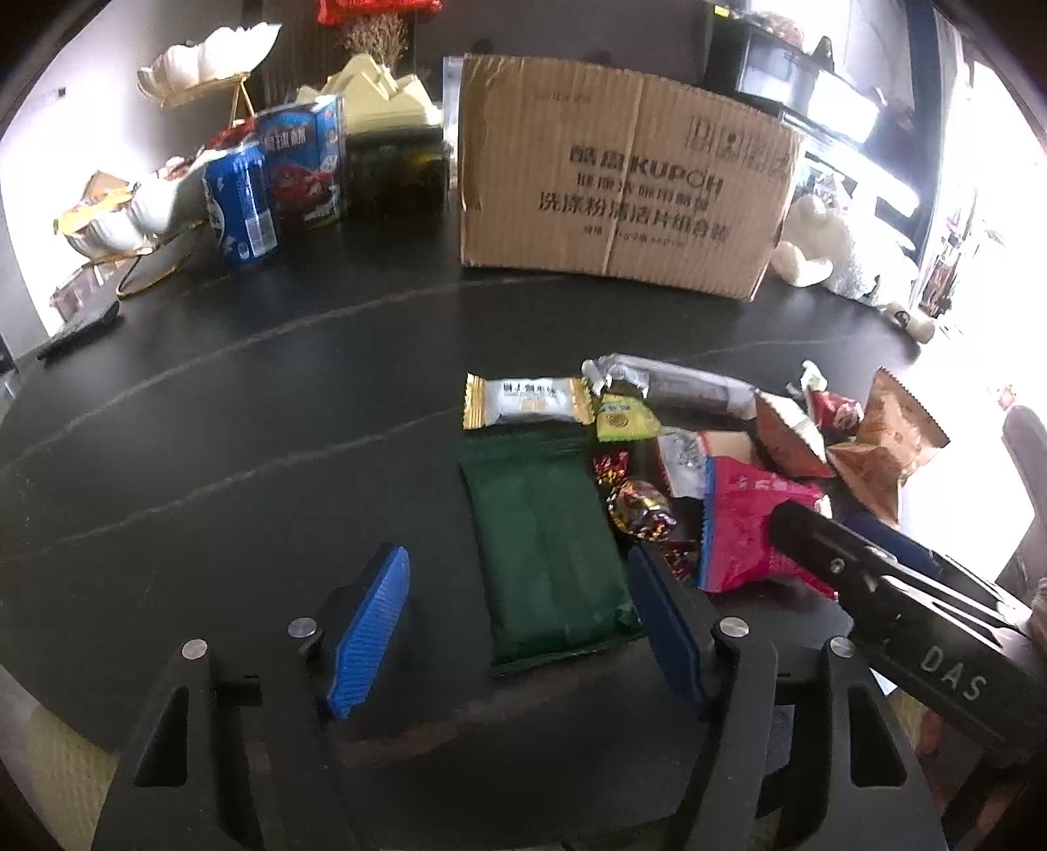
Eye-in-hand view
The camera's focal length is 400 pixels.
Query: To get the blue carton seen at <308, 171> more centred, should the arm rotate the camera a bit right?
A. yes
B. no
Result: B.
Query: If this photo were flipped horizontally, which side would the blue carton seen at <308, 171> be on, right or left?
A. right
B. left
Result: A.
